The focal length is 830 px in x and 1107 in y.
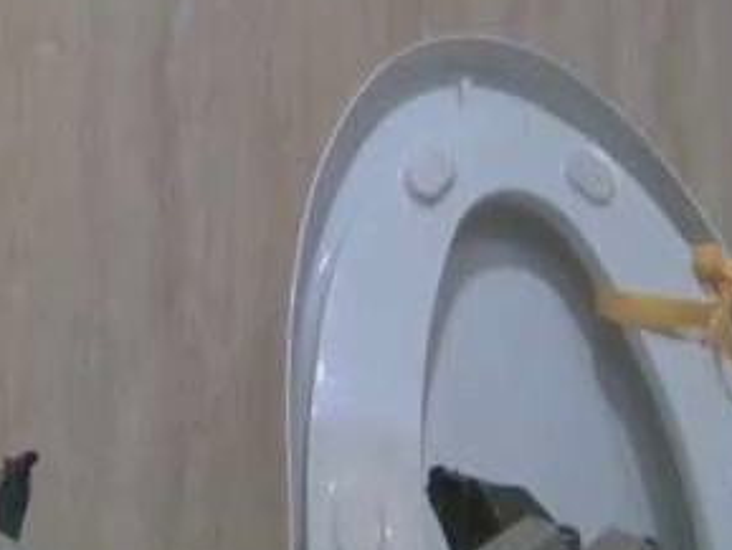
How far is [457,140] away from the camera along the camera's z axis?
2.149 feet

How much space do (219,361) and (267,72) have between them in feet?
0.76

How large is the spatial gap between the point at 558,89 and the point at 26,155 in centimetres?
48.1

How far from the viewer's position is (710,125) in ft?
3.36

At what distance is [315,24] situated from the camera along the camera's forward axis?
0.88 meters

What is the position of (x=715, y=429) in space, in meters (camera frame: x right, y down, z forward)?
(0.239, 0.081, 0.643)

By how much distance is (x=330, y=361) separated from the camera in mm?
570

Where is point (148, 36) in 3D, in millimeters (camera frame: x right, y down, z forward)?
(-222, -180, 805)

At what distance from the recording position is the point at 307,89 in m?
0.86

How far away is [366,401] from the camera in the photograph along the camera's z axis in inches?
22.40

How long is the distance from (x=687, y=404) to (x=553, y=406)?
0.293 feet

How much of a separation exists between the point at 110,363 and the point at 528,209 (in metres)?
0.39

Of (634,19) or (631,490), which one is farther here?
(634,19)

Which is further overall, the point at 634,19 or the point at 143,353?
the point at 634,19

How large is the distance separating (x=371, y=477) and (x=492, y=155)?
221mm

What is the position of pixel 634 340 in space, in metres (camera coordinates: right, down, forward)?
(0.191, 0.036, 0.657)

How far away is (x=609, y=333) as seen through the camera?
675mm

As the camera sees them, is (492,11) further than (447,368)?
Yes

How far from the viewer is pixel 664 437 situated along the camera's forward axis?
66.0 cm

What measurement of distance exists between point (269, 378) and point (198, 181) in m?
0.16

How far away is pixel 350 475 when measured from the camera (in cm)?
54.9
